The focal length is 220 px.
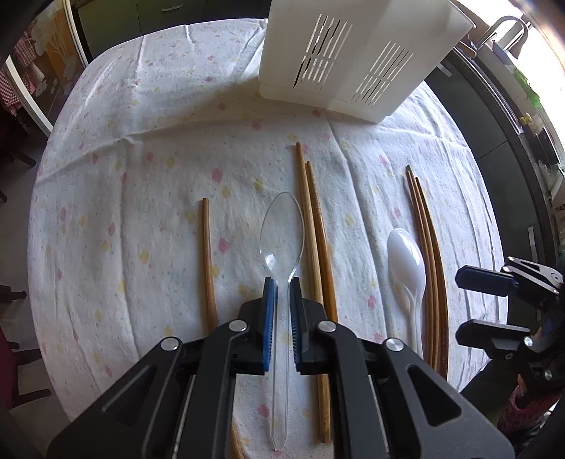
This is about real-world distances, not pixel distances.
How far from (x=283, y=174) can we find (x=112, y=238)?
0.13 metres

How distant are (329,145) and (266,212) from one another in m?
0.08

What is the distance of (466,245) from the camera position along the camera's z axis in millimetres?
182

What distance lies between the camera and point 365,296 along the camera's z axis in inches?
5.64

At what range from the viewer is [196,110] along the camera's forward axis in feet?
0.51

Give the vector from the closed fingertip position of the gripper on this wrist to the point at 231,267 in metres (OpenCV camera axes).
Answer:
(-0.030, -0.012, 0.001)

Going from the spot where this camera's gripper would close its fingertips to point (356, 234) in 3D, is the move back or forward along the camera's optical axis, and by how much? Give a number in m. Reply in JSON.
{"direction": "forward", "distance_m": 0.023}

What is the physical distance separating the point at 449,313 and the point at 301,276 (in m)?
0.17

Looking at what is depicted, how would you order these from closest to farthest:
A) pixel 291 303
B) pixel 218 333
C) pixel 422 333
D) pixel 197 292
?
1. pixel 218 333
2. pixel 291 303
3. pixel 197 292
4. pixel 422 333

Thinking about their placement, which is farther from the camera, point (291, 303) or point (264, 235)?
point (264, 235)

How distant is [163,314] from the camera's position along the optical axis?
0.11m

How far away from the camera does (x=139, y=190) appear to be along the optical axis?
0.13 meters

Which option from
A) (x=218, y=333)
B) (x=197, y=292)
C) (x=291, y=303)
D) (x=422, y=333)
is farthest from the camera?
(x=422, y=333)

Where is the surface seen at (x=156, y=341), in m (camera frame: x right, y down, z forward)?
(-0.078, 0.070, 0.109)

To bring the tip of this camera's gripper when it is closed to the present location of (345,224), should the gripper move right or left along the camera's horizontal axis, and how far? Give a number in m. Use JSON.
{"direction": "right", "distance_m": 0.047}

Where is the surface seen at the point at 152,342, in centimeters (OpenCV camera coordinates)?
(-8.2, 7.1, 10.8)

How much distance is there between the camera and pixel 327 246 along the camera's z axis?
0.483 feet

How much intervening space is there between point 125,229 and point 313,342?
135 mm

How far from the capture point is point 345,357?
0.06 m

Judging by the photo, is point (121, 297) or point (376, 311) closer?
point (121, 297)

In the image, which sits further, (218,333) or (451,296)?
(451,296)

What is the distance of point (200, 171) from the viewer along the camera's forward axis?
142 mm

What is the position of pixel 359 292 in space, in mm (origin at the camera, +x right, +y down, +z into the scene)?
(56, 43, 143)

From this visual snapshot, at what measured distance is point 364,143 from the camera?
0.18 metres

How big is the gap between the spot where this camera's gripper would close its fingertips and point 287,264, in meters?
0.02

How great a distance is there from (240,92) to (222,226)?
0.13 m

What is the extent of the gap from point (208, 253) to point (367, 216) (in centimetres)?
11.9
